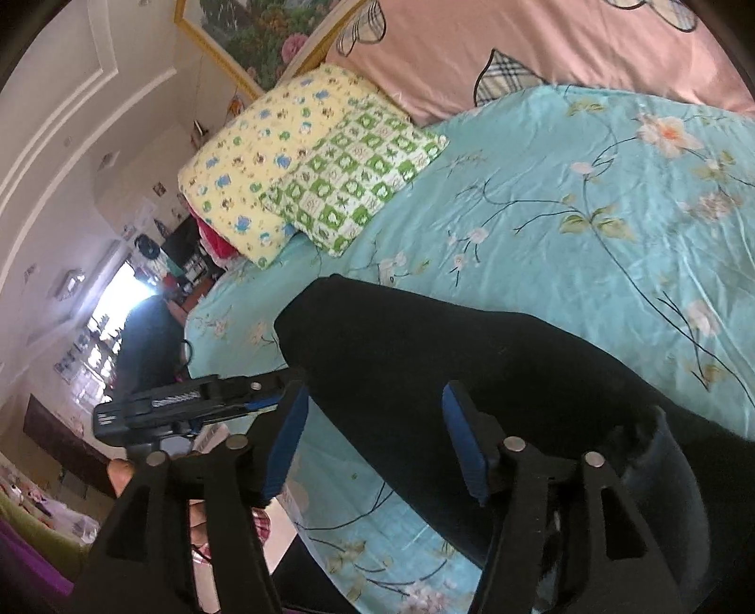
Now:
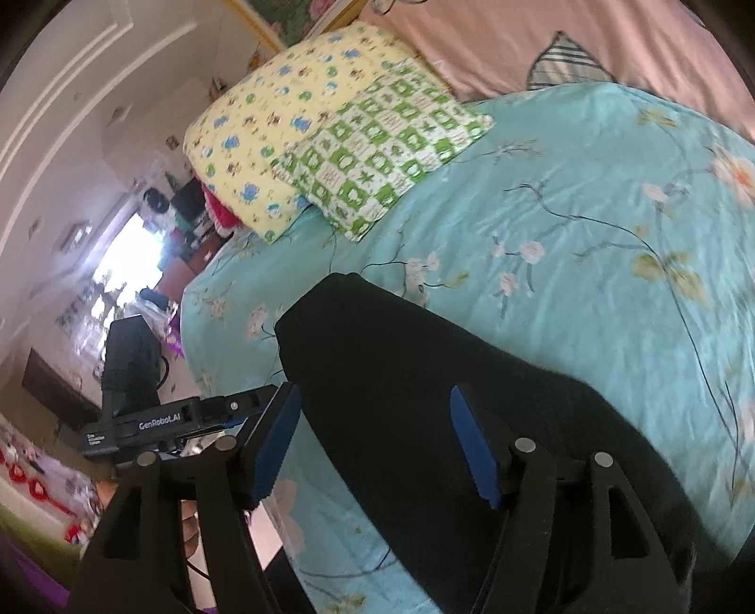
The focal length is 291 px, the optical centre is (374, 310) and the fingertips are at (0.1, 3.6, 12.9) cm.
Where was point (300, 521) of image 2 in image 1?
[304, 482]
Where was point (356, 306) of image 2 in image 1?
[339, 295]
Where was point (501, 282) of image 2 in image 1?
[454, 261]
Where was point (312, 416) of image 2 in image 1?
[316, 394]
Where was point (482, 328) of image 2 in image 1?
[441, 295]
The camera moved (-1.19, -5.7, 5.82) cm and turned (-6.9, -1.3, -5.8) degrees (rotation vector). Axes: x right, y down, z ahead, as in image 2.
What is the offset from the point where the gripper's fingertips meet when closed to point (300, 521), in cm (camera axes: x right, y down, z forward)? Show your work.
Match in image 1: (304, 482)
Lens distortion: too large to triangulate
Depth ≈ 19.9 cm
Right of the camera ≈ -6.4 cm
Down from the camera ≈ 18.4 cm
From the fingertips = (right, down, depth) − fingertips = (-6.4, 18.4, 19.9) − (0.1, 3.6, 12.9) = (-6.5, 14.8, 7.0) cm
Between the fingers? no
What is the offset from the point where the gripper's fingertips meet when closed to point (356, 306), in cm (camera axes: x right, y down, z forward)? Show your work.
Match in image 1: (339, 295)
Lens distortion: small
Without the rotation = (339, 295) rotated by (6.9, 1.3, 5.8) degrees = (349, 256)
Disparity in y = 256 − 306 = -50 px
Pixels from centre = 256 − 310 = -54 px
Depth = (focal length × move down − pixels from centre × move ahead) / disparity = (291 × (-5.7) − (-54) × 5.82) / (-50) = (-1658.7 − (-314.28)) / (-50) = -1344.42 / (-50) = 26.9 cm
Right of the camera = (x − centre x) × depth / focal length = (356 − 374) × 26.9 / 291 = -1.7 cm
Down from the camera = (y − centre y) × depth / focal length = (306 − 310) × 26.9 / 291 = -0.4 cm
From the fingertips = (right, down, depth) − fingertips = (-1.7, -0.4, 26.9) − (0.1, 3.6, 12.9) = (-1.8, -4.0, 14.0) cm
Between the fingers? no
